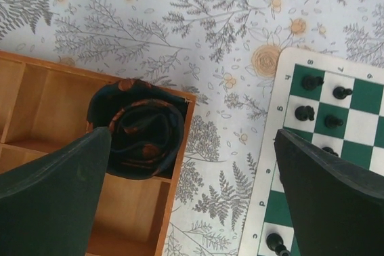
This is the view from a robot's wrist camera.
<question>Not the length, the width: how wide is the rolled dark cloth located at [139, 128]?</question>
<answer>approx. 0.085 m</answer>
